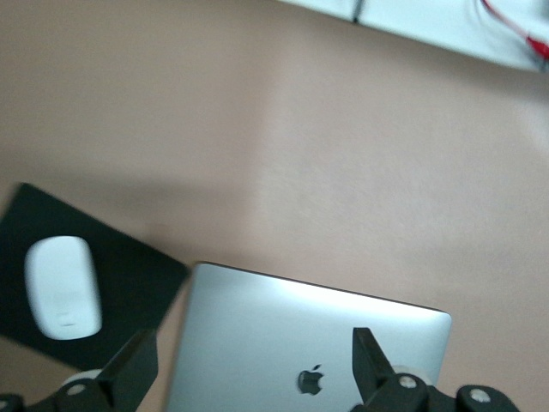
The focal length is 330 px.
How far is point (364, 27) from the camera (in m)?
0.37
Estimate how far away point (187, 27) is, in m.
0.36
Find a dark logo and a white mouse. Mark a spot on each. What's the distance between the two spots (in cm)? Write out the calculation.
Dark logo: pixel (310, 379), depth ≈ 38.2 cm
White mouse: pixel (62, 287), depth ≈ 34.2 cm
Gap across the image ≈ 28.6 cm
Depth gap = 38.2 − 34.2 = 4.0 cm
Distance = √(gap across the image² + depth gap²) = √(28.6² + 4.0²) = 28.9 cm
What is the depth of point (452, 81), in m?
0.38
